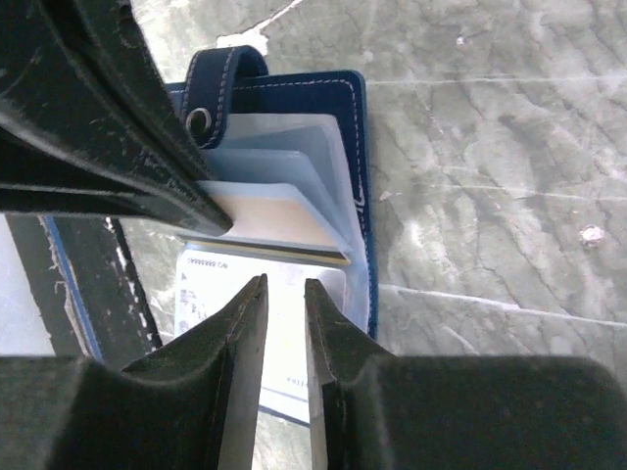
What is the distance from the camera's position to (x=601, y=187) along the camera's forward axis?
5.15 inches

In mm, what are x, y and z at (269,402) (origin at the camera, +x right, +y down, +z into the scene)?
(-20, 77, 194)

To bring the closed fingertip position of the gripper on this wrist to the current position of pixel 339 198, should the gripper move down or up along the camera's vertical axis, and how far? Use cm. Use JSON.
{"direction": "up", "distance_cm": 3.1}

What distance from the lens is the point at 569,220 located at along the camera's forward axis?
13.7cm

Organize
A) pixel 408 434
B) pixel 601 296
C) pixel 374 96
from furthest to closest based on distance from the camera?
1. pixel 374 96
2. pixel 601 296
3. pixel 408 434

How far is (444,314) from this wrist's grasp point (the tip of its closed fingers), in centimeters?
6.3

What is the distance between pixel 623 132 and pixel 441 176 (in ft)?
0.176

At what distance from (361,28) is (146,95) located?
8.9 centimetres

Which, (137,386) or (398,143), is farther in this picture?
(398,143)

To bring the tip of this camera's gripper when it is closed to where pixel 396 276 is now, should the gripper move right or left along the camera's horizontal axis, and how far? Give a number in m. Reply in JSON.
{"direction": "right", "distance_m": 0.043}

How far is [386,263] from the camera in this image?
17.1cm

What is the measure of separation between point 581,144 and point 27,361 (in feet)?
0.486

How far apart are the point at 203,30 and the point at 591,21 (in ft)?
0.494

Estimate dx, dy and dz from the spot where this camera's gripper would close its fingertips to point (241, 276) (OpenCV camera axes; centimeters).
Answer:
(-2.2, 0.1, 3.9)

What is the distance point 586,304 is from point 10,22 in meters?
0.164

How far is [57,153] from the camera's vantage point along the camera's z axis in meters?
0.085

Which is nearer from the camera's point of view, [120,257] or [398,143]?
[398,143]

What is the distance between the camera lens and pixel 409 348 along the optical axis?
174 millimetres

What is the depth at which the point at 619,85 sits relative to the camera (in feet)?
0.406

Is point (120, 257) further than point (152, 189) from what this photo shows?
Yes

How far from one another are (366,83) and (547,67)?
0.194ft

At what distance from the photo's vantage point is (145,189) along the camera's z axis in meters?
0.116

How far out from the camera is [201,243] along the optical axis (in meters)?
0.189

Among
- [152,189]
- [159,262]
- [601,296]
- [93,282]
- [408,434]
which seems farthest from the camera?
[93,282]

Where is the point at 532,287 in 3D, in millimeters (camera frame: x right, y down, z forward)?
(74, 18, 146)

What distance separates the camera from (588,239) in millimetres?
135

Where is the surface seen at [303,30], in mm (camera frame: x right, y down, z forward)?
(-4, -81, 168)
